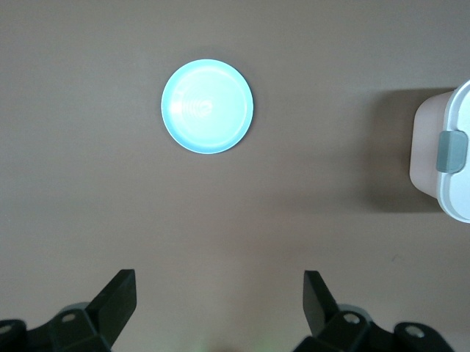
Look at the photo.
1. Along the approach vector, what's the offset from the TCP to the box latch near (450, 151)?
Something like 0.280 metres.
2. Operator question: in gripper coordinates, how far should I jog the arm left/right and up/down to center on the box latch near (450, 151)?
Shift 0.339 metres right and 0.081 metres up.
